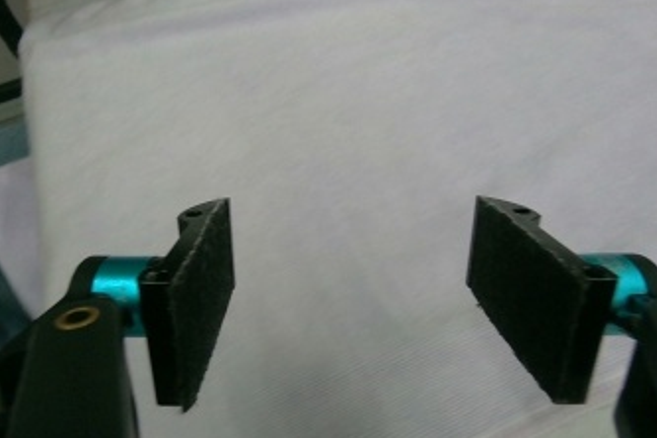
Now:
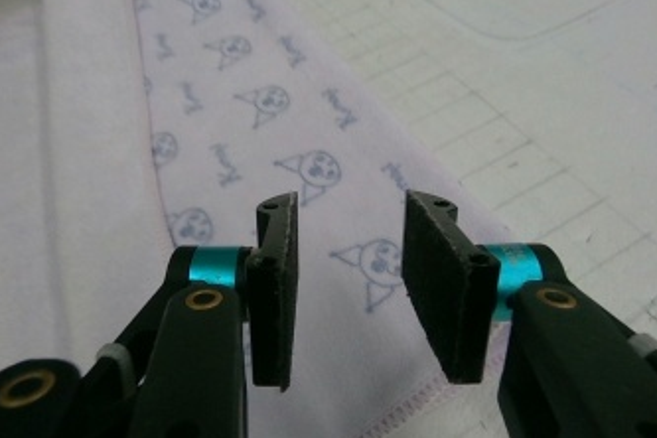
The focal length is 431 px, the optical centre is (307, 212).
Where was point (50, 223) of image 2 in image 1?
[124, 225]
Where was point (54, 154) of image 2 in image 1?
[125, 154]
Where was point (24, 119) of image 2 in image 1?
[93, 116]
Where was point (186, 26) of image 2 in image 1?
[255, 30]
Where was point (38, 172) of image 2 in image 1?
[110, 171]
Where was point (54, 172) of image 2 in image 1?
[126, 172]
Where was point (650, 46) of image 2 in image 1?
out of view
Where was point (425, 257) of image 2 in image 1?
on the gripper
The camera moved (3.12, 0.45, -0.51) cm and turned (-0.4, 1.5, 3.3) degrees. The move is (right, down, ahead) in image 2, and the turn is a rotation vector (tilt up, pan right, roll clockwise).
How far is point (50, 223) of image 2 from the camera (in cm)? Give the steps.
Match in image 1: (124, 225)
Lens distortion: small
Corrected for the turn = (124, 225) rotated by (0.4, -1.5, -3.3) degrees = (112, 233)
Shift in x = 112 - 50 = 62 px
Pixels from centre = 112 - 307 = -195 px
Depth = (focal length * move right - pixels from centre * move ahead) / shift = (431 * 3.12 - (-195) * (-0.51)) / 62 = (1344.72 - 99.45) / 62 = 1245.27 / 62 = 20.1 cm
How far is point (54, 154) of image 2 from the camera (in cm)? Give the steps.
Match in image 1: (125, 154)
Lens distortion: small
Corrected for the turn = (125, 154) rotated by (0.4, -1.5, -3.3) degrees = (108, 161)
Shift in x = 108 - 54 = 54 px
Pixels from centre = 108 - 307 = -199 px
Depth = (focal length * move right - pixels from centre * move ahead) / shift = (431 * 3.12 - (-199) * (-0.51)) / 54 = (1344.72 - 101.49) / 54 = 1243.23 / 54 = 23.0 cm
